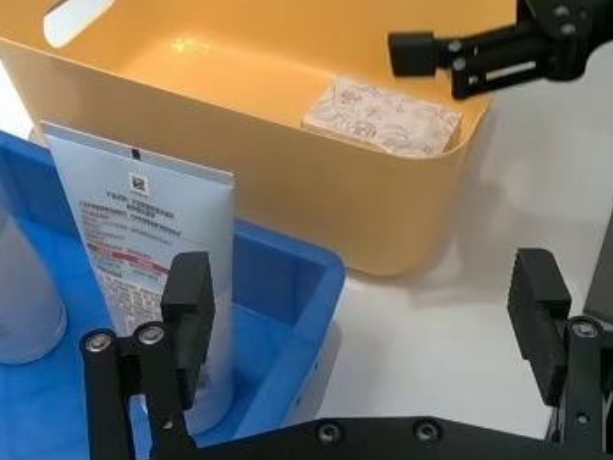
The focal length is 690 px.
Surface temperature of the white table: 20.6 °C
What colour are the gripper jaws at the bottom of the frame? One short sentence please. The gripper jaws are black.
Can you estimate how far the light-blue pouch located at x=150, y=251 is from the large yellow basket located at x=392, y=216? 0.153 metres.
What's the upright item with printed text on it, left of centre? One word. Tube
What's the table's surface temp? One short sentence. The table's surface temperature is 20.6 °C.
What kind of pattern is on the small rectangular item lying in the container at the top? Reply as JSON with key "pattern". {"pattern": "swirly floral print"}
